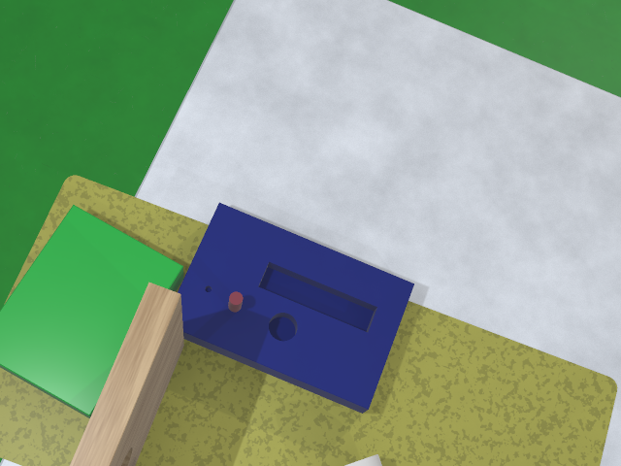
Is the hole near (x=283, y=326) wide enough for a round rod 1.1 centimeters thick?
yes
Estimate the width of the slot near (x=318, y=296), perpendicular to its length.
2.3 centimeters
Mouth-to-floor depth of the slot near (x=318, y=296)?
1.5 centimeters
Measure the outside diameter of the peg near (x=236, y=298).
1.0 centimeters
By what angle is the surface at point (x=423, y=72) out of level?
0°
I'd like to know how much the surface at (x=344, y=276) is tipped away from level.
0°
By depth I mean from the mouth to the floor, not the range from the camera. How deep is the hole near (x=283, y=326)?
1.5 centimeters
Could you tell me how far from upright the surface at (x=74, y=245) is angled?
90°
